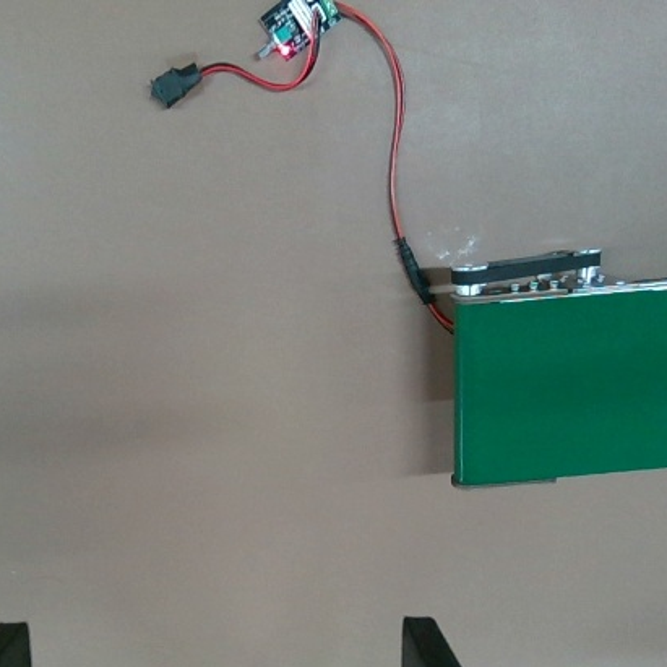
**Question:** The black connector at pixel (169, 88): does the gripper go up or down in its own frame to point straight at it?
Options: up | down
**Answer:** up

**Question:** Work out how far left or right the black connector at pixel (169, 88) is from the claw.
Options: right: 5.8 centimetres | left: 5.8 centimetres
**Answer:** left: 5.8 centimetres

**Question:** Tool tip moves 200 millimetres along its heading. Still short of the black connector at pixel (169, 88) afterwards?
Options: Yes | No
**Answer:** Yes

